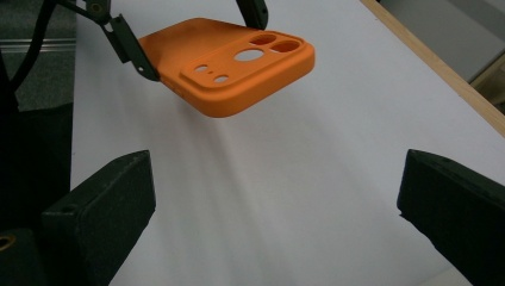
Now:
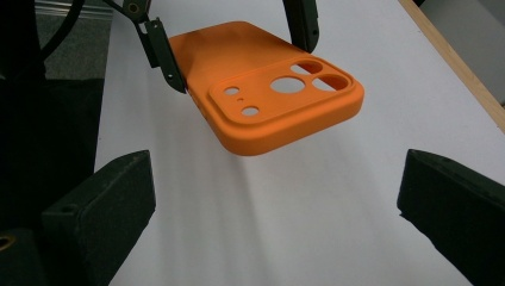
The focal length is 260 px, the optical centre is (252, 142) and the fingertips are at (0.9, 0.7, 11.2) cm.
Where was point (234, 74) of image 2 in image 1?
[200, 55]
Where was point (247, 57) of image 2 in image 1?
[208, 42]
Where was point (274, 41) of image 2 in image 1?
[230, 27]
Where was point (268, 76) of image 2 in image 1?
[231, 52]
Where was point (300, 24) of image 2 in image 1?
[250, 7]
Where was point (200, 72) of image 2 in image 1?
[169, 61]
